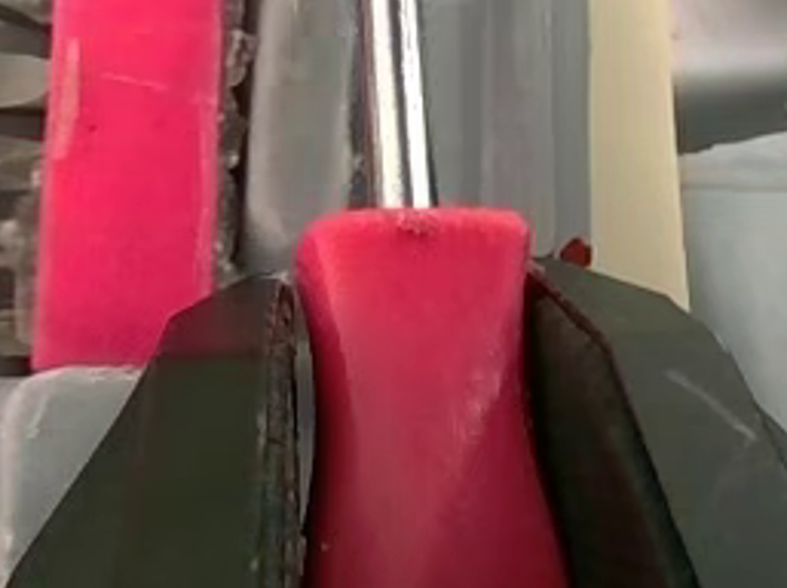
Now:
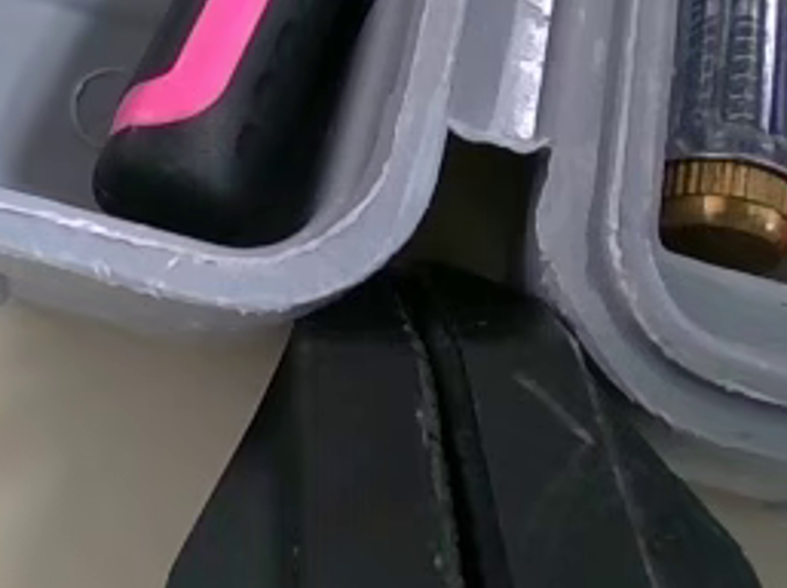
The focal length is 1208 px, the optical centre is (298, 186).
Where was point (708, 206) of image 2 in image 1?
out of view
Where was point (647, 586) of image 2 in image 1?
on the gripper
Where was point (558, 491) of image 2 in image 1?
on the gripper
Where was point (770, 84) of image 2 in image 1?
out of view
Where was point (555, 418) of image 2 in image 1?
on the gripper
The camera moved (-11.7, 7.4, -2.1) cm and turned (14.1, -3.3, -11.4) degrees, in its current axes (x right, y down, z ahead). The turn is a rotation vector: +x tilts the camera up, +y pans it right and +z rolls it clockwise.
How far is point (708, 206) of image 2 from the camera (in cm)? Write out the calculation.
Match in image 1: out of view, so can't triangulate
Depth by eye: about 9.1 cm
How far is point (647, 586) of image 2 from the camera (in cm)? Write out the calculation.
Match in image 1: it moves with the camera, so can't triangulate
Depth by eye: about 6.0 cm
